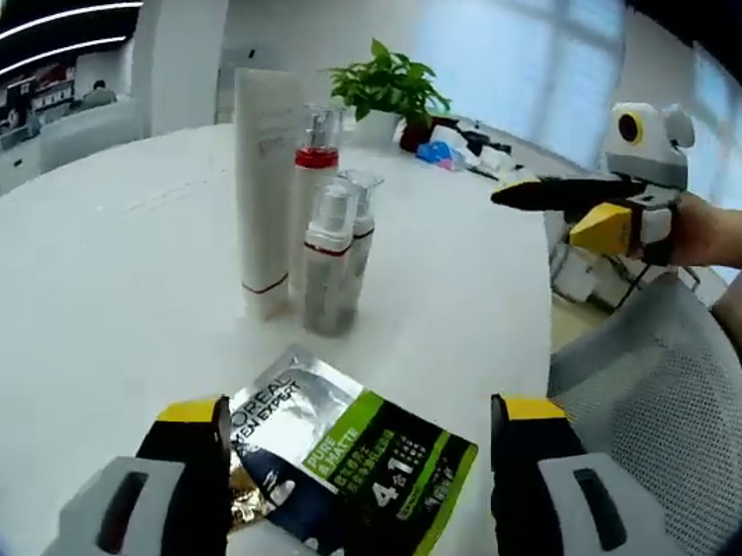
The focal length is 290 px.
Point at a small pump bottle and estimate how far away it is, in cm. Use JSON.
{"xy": [328, 237], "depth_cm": 18.1}
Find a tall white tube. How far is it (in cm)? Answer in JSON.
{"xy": [269, 96], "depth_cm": 14.1}
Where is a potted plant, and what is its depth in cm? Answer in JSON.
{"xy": [389, 89], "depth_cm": 74.5}
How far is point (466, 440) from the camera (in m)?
0.171
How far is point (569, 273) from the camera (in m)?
1.647
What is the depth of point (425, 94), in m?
0.824
